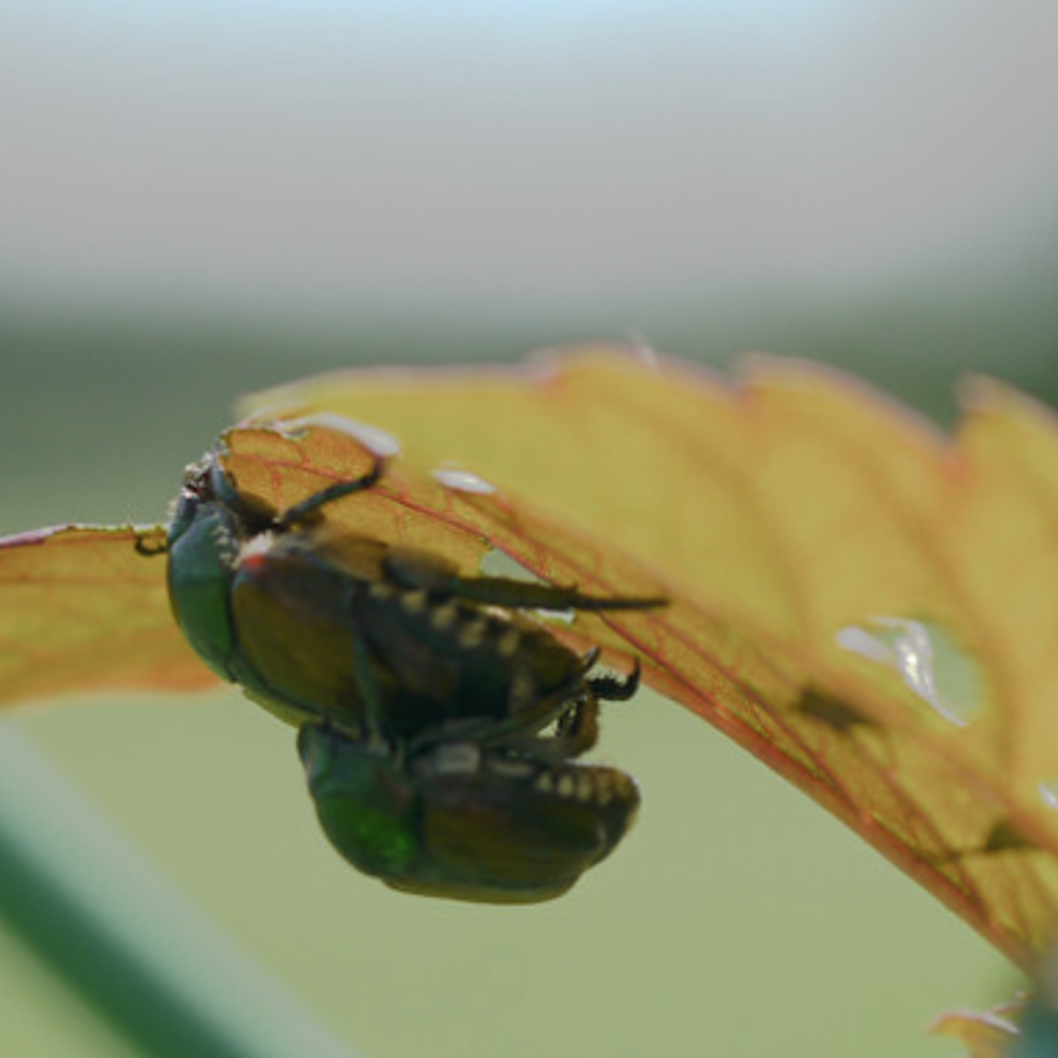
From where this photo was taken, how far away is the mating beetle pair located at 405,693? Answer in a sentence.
The mating beetle pair located at 405,693 sits 9.7 centimetres from the camera.

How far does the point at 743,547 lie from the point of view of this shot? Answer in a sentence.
The point at 743,547 appears at a camera distance of 7.4 centimetres.

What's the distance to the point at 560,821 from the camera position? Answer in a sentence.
Looking through the camera, the point at 560,821 is about 10.6 centimetres away.

